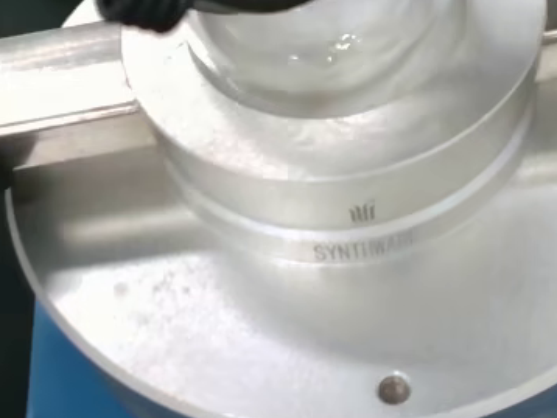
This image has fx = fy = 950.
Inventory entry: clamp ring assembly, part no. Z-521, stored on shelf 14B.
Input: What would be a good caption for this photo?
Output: A clear, rounded object resting in a gleaming metal collar.
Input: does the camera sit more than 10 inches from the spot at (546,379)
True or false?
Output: false
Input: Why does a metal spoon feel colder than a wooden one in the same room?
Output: Metal conducts heat away from your hand faster than wood does.
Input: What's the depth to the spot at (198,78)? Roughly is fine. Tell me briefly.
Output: Maybe 7 inches.
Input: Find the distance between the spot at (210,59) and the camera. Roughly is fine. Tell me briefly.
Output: About 7 inches.
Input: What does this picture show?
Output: It shows a close-up of a round silver metal apparatus with a clear, glassy object sitting in its raised central ring.
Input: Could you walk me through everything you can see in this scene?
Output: A shiny silver metal apparatus with a wide round base and a raised circular collar fills most of the view, and a clear, glassy rounded object sits in the collar's opening. Dark lettering and a small logo are marked on the collar, a metal bar runs off to the left, and there is a small round hole or fastener near the front of the base. Something black pokes in at the top, and a patch of blue shows at the lower left.
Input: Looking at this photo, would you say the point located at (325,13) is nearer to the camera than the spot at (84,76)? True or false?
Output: true
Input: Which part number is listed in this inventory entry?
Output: Z-521
